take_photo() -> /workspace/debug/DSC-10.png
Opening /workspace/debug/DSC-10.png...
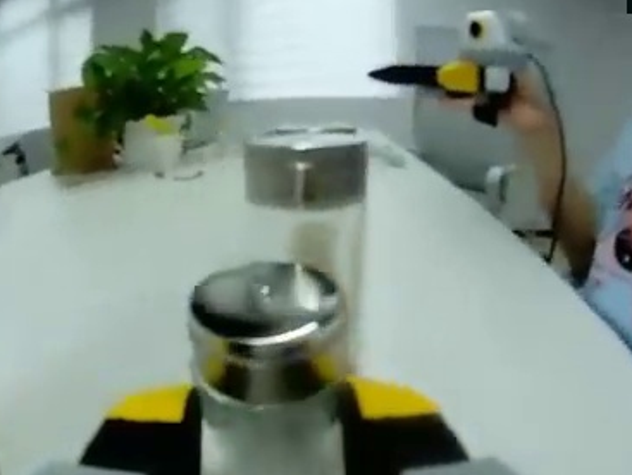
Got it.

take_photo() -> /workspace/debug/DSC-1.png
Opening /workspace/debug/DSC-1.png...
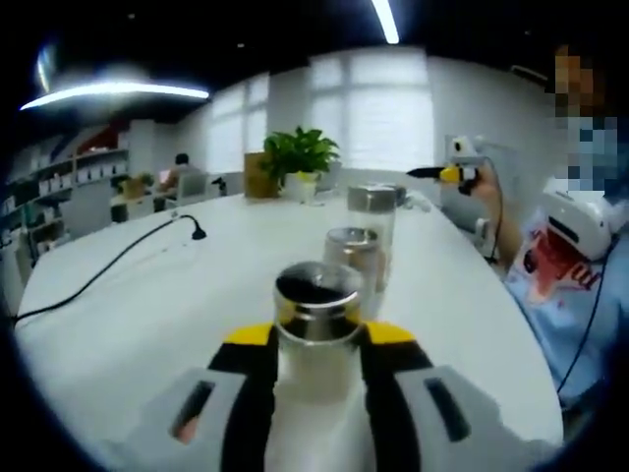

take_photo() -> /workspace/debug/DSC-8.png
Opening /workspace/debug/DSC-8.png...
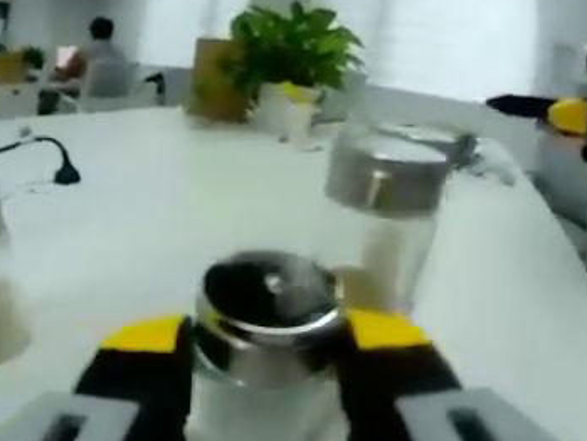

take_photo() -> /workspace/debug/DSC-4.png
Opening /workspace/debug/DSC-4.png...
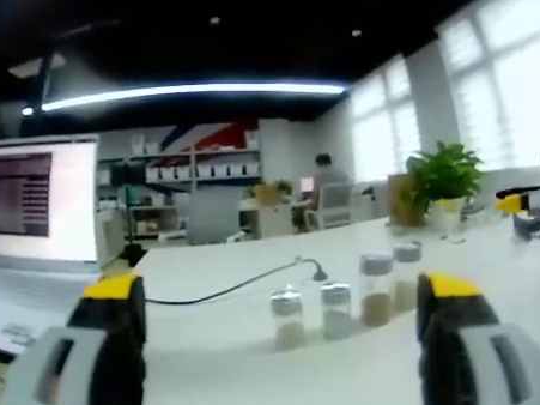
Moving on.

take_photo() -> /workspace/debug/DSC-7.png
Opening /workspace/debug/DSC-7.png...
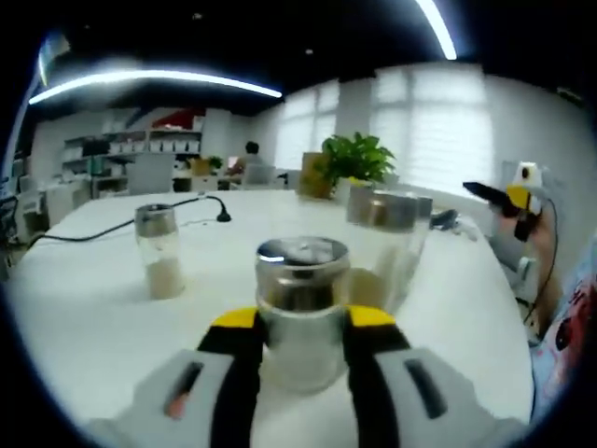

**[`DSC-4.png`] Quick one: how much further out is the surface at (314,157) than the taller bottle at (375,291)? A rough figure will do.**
about 5162 mm

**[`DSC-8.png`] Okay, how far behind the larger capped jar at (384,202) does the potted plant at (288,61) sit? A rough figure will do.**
about 704 mm

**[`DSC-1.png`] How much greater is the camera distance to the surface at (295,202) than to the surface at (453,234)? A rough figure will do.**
about 461 mm

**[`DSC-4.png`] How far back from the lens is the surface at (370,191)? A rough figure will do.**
about 3480 mm

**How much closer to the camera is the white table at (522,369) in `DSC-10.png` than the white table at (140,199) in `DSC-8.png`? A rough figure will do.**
200 mm

